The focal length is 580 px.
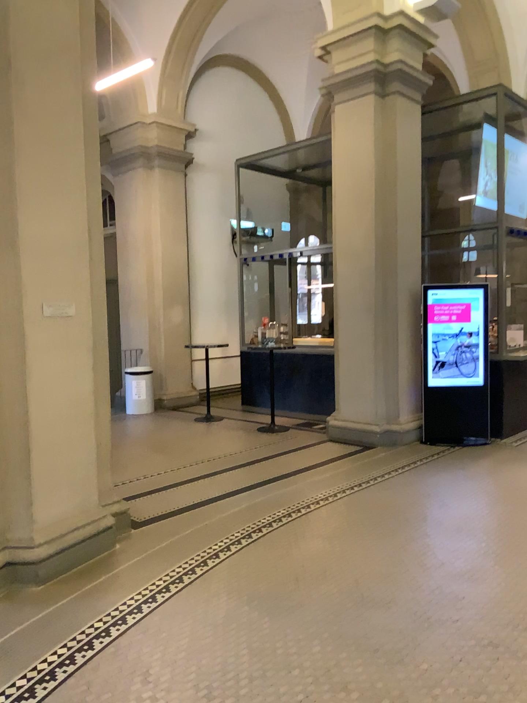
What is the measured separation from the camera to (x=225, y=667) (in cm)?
250

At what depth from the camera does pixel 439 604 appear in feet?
9.88

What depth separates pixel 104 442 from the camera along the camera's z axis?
3891 millimetres

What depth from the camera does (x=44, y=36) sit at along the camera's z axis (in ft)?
11.4

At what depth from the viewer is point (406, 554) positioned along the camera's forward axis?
362 centimetres

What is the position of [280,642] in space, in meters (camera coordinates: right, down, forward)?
(0.08, 1.38, 2.69)

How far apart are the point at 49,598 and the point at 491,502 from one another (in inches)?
128

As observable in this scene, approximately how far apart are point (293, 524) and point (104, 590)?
1.46 metres

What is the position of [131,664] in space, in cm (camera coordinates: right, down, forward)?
(-57, 140, 255)

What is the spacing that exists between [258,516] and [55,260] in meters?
2.33

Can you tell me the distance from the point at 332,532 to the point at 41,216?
2777mm

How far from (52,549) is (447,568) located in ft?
7.61

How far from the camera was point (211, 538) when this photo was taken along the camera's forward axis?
13.0ft

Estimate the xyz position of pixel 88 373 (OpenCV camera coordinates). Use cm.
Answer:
(-111, 19, 372)

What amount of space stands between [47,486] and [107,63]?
2.88 metres

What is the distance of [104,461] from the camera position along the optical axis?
3943 millimetres

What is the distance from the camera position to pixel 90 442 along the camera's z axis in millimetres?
3777

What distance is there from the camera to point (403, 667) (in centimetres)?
250
